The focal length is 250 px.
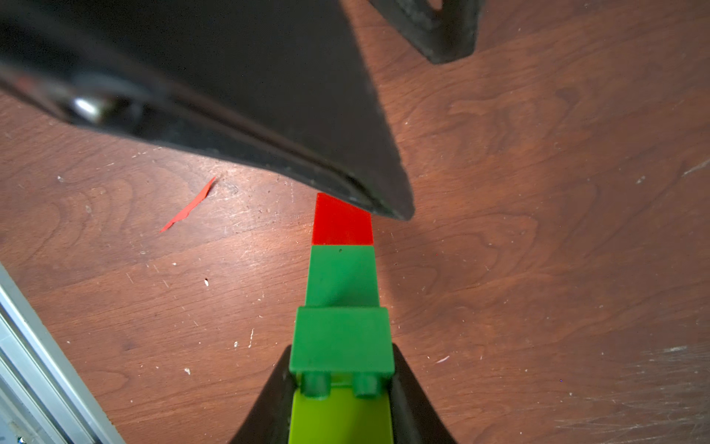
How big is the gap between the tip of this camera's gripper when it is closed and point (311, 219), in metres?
0.100

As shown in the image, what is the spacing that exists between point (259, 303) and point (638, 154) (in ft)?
0.920

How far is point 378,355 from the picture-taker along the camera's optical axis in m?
0.070

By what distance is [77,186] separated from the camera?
17.9 centimetres

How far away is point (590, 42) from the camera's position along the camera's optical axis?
14.2 cm

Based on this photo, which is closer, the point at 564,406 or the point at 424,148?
the point at 424,148

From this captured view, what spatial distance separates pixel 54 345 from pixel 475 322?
0.371 metres

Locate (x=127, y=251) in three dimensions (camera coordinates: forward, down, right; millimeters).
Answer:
(193, 25, -167)

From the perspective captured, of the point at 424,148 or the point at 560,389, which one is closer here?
the point at 424,148

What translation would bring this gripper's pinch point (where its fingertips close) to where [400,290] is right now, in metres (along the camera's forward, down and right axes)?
(0.099, 0.002, 0.044)

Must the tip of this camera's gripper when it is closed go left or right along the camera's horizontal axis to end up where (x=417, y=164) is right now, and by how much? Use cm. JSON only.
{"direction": "right", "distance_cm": 4.9}

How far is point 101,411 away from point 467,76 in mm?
420

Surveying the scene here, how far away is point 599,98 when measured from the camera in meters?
0.150

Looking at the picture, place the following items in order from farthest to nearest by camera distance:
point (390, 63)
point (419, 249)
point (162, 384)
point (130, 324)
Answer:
point (162, 384), point (130, 324), point (419, 249), point (390, 63)

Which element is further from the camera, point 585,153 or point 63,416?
point 63,416

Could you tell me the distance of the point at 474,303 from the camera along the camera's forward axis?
0.643 feet

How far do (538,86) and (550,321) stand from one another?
16.7 centimetres

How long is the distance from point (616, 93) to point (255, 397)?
34.7cm

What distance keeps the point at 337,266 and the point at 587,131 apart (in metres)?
0.180

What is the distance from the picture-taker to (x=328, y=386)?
69 mm

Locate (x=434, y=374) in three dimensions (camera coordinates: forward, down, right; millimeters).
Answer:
(219, 129, 81)

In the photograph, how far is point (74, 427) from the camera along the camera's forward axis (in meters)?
0.255

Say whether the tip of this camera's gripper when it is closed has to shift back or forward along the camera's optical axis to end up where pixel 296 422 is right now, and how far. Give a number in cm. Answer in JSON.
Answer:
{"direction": "back", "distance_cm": 2.7}

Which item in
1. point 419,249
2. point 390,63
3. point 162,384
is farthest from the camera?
point 162,384

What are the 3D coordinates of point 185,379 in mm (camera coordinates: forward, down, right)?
(232, 141, -146)

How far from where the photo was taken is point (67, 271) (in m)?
0.201

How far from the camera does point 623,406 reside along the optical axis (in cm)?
22.5
